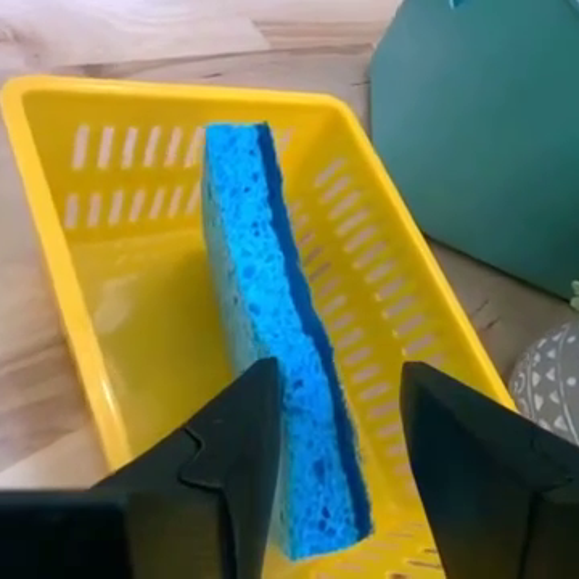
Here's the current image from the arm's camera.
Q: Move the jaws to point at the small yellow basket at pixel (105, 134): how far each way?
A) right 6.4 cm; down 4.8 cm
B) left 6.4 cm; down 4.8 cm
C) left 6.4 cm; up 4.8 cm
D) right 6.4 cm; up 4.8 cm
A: C
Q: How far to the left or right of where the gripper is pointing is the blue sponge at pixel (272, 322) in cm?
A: Left 1.6 cm
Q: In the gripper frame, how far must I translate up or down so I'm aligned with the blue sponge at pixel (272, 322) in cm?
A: Up 1.0 cm
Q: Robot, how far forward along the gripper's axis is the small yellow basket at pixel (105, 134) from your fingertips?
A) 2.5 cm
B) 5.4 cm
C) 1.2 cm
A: B
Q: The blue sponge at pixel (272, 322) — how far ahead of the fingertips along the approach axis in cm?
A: 0.9 cm
